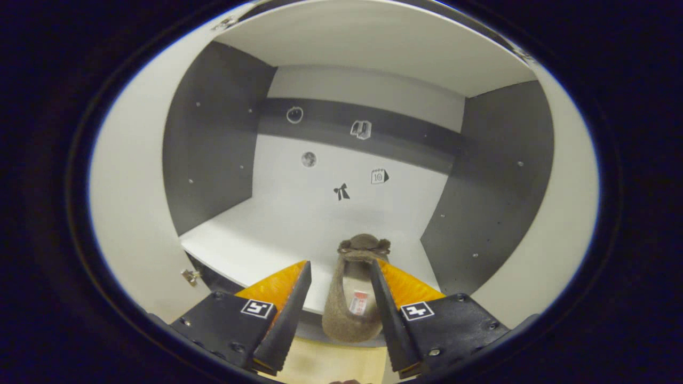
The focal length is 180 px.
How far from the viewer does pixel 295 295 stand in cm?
8.9

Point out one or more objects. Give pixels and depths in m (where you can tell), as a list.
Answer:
- brown shoe (355,298)
- white shelf (256,240): 0.289 m

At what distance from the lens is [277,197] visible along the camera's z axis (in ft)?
1.45

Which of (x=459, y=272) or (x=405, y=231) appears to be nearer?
(x=459, y=272)

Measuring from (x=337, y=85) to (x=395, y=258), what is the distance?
1.489 ft

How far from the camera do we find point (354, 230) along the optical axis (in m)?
0.41

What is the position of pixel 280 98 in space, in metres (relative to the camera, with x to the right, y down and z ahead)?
(-0.156, -0.278, 0.340)

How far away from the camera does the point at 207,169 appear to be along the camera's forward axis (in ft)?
0.84

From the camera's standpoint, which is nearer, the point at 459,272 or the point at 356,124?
the point at 459,272

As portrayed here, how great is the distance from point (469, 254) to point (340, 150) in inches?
13.39

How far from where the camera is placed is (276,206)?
0.44 metres

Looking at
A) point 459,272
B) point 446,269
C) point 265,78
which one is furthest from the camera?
point 265,78

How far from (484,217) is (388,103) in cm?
31.0

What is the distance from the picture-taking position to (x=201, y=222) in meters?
0.27

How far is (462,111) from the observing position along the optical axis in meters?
0.27

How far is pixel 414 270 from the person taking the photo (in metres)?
0.29

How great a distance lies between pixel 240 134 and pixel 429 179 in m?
0.45

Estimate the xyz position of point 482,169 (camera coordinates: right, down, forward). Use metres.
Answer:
(0.230, -0.051, 0.208)
